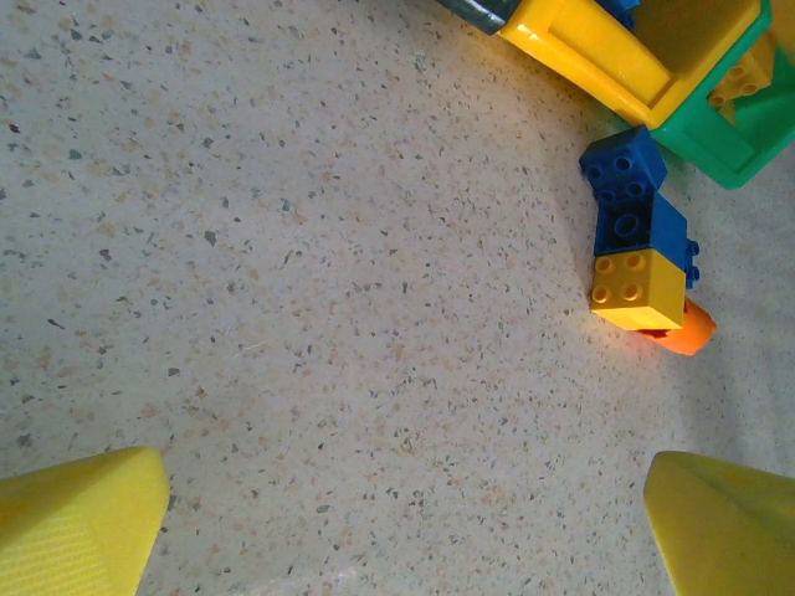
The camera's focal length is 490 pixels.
### I need the width of the yellow brick at pixel [639, 286]. [mm]
50

### What's the depth to the yellow brick at pixel [639, 286] (mm)?
237

### Compute the norm of the vector from the blue lego at pixel [622, 164] to the blue brick at pixel [630, 224]. [mm]
32

### Guess how far the blue brick at pixel [630, 224] is from the lens. [mm]
256

